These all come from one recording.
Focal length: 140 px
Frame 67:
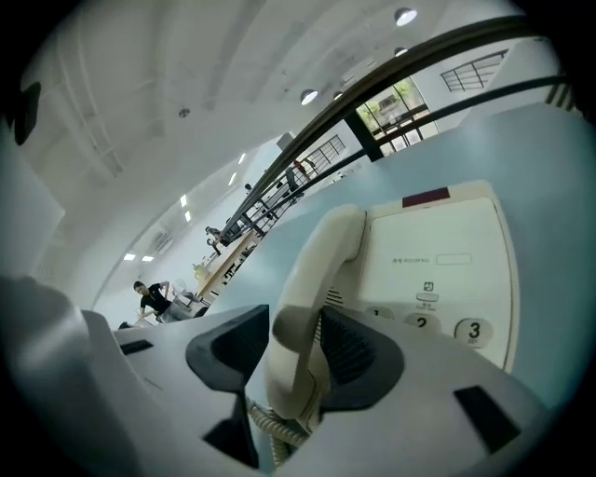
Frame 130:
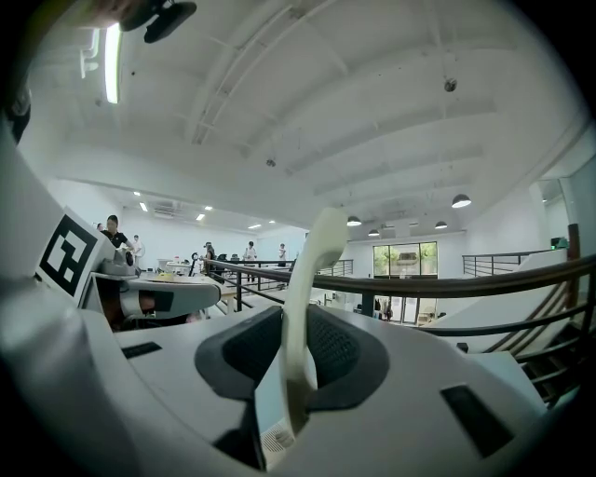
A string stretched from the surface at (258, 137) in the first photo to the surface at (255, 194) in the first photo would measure 3.66 metres.
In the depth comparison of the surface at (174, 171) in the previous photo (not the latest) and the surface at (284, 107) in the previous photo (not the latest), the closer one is the surface at (174, 171) in the previous photo (not the latest).
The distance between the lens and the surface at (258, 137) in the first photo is 3.60 metres.
